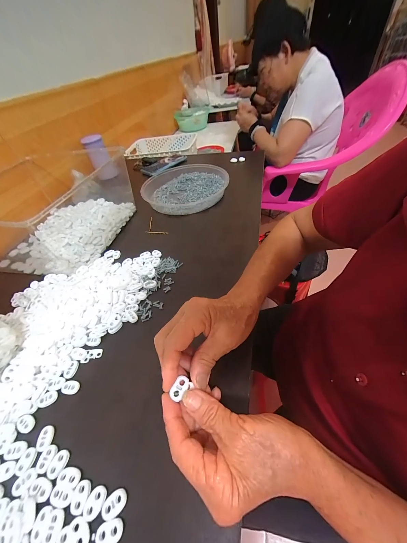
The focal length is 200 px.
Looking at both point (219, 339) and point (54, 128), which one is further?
point (54, 128)

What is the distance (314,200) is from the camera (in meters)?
1.087

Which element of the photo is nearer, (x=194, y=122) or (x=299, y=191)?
(x=299, y=191)

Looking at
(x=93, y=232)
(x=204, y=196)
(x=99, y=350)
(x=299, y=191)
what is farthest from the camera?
(x=299, y=191)

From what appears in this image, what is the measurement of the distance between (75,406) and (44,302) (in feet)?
0.572

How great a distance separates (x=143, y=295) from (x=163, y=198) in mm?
334

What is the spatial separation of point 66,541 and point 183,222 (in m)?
0.471

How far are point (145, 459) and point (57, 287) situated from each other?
0.299 meters

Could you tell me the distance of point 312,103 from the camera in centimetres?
79.0

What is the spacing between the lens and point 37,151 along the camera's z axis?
0.552 meters

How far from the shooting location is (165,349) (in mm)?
197

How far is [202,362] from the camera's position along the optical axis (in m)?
0.199

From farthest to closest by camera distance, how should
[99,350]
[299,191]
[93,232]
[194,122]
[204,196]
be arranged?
[194,122]
[299,191]
[204,196]
[93,232]
[99,350]

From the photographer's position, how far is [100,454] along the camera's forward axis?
0.704 feet

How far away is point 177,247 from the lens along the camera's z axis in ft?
1.392

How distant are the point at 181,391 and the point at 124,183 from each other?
1.958ft

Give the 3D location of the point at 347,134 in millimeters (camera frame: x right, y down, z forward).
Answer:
(737, -699, 1037)

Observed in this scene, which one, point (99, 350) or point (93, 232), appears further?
point (93, 232)

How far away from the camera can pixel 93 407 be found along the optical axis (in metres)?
0.246

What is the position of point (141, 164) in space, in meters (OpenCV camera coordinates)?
(-0.230, -0.399, 0.758)

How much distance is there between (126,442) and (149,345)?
0.354 feet

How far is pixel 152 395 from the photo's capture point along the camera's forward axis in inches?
9.75

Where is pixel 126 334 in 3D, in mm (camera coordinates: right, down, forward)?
(-117, 96, 308)
